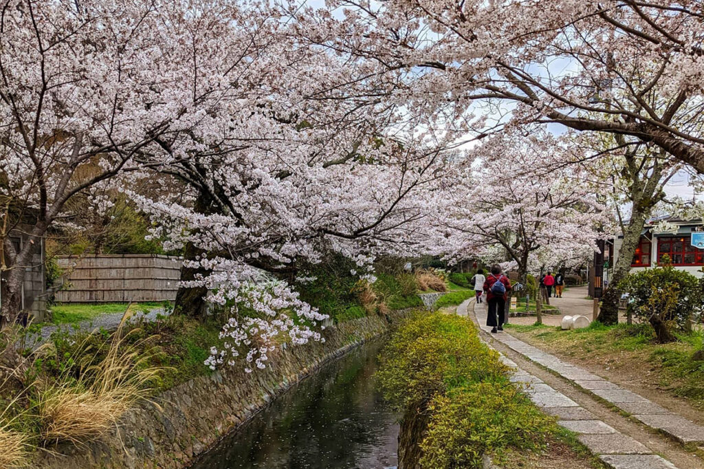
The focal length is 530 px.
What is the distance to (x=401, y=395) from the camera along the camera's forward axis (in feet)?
20.8

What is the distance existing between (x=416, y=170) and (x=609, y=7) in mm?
6030

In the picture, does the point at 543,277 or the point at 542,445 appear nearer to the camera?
the point at 542,445

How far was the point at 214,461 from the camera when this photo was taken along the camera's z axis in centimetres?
662

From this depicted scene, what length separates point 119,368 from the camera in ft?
19.1

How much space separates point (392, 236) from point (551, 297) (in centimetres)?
2404

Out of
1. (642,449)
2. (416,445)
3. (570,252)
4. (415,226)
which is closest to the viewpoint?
(642,449)

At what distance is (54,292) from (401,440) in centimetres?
857

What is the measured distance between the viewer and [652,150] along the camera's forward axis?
840 centimetres

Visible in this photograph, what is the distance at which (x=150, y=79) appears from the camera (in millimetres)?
7191

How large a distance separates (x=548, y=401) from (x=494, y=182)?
9721mm

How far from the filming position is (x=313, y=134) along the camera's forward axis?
727 cm

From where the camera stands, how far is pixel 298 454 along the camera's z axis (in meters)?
7.00

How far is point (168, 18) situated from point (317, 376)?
24.9ft

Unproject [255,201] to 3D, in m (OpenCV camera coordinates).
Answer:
(-1.64, -0.55, 8.90)

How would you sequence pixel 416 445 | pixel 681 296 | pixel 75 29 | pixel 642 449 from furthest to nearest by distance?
pixel 681 296 > pixel 75 29 > pixel 416 445 > pixel 642 449

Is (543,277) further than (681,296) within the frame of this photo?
Yes

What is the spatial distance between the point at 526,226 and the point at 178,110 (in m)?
12.4

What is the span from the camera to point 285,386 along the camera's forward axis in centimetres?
1012

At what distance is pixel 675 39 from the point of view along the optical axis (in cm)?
441

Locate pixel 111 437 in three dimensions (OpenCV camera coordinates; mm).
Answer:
(-2406, 2028, 5246)

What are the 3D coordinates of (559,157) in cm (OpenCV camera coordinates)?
(392, -146, 995)

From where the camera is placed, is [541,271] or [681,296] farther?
[541,271]
